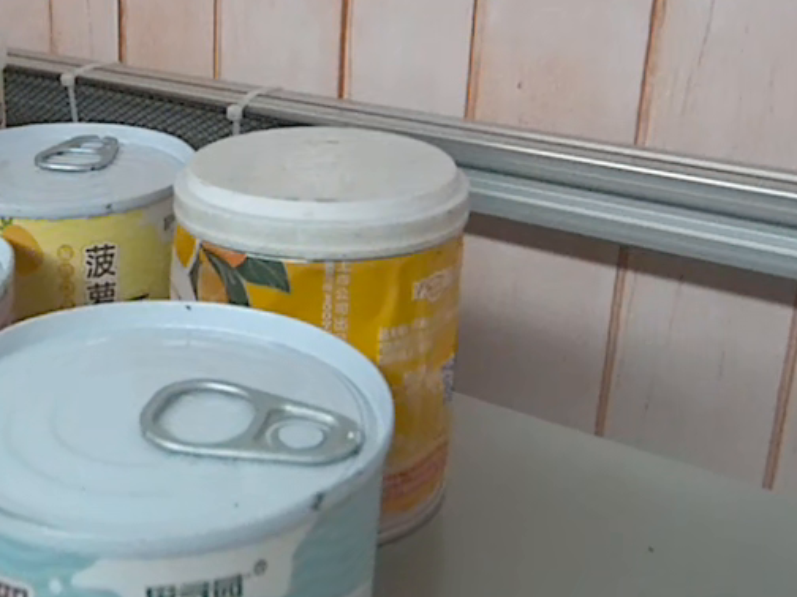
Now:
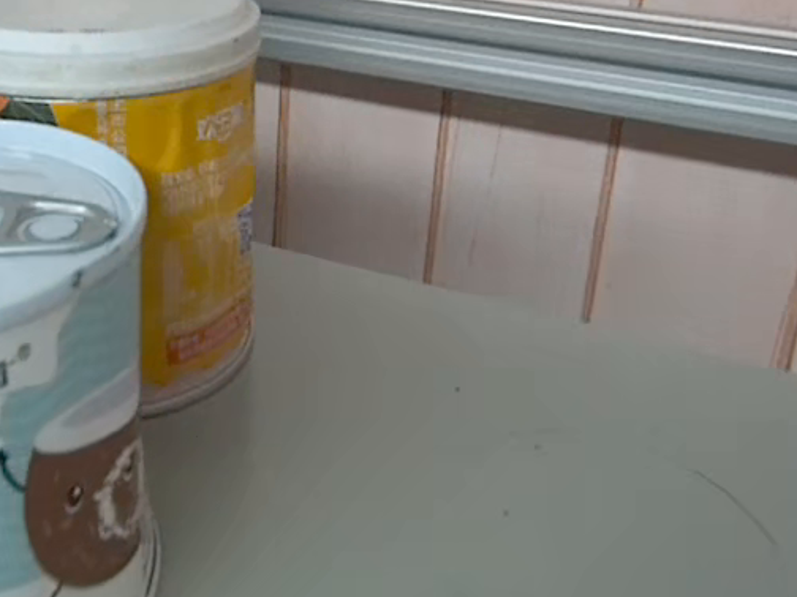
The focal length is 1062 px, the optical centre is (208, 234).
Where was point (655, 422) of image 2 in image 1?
out of view
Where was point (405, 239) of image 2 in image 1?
[578, 386]
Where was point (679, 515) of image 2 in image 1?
out of view
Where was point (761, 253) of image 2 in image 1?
out of view
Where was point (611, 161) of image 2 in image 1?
out of view
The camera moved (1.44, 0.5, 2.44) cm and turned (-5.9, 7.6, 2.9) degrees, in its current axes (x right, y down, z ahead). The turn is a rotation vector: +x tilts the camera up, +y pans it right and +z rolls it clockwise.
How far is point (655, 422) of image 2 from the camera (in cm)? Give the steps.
Match in image 1: out of view, so can't triangulate
Estimated depth ≈ 21.5 cm
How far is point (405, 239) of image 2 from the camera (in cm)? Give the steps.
Match in image 1: (578, 386)
Lens distortion: small, but non-square pixels can throw off triangulation
Estimated depth ≈ 47.1 cm
